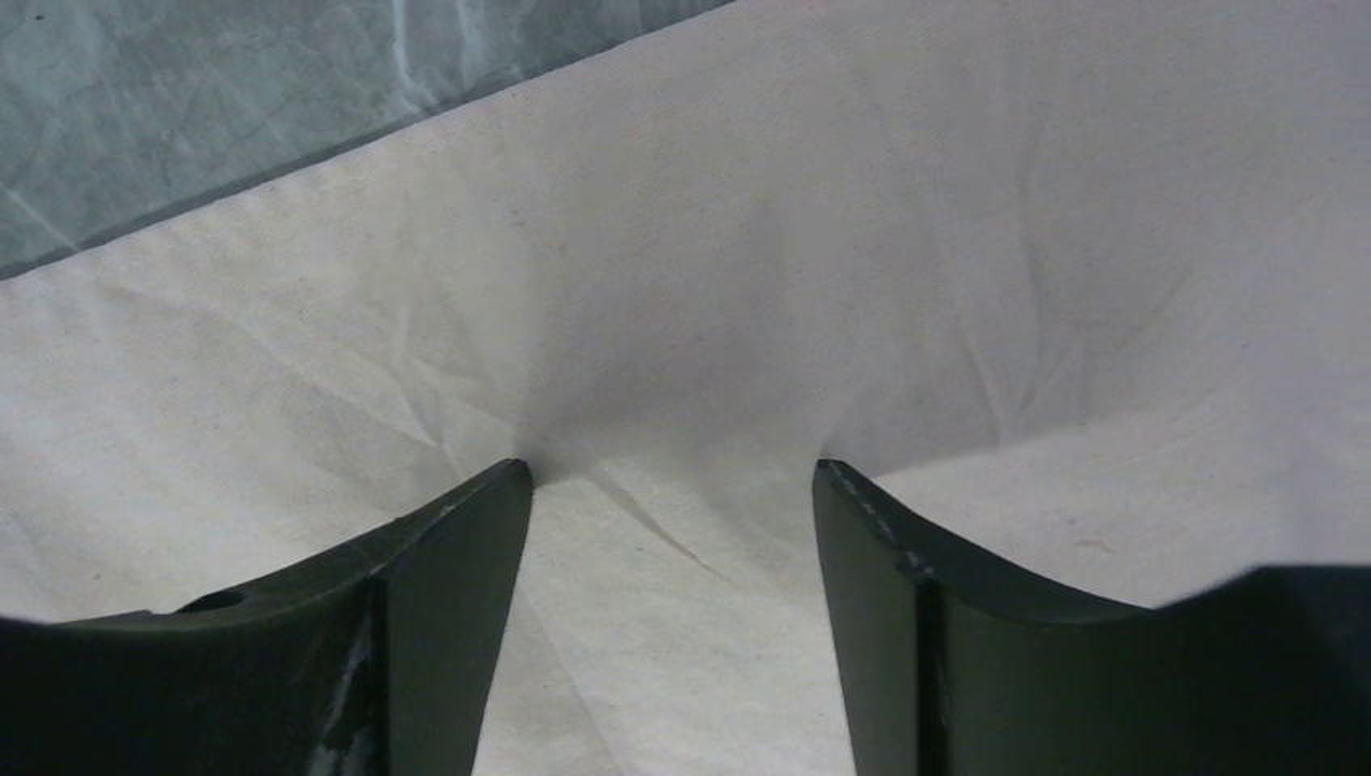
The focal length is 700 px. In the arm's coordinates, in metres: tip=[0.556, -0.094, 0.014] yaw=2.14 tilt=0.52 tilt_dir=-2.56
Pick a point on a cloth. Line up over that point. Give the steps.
Cloth: at (944, 241)
Spot straight below the gripper: (672, 463)
Offset right in the picture ≈ 0.055 m
Offset up in the picture ≈ 0.048 m
Picture right, in the arm's axes = (cos(yaw), sin(yaw)) = (cos(2.14), sin(2.14)) = (-0.539, 0.842)
Picture up, in the arm's axes = (-sin(yaw), cos(yaw)) = (-0.842, -0.539)
Move = offset right · picture right + offset up · picture up = 0.055 · (-0.539, 0.842) + 0.048 · (-0.842, -0.539) = (-0.070, 0.020) m
Goal = tip + move = (0.556, -0.094) + (-0.070, 0.020) = (0.486, -0.074) m
Distance to move = √((-0.070)² + 0.020²) = 0.073 m
Lined up before moving (within 0.02 m)? 0.073 ≥ 0.02, so no
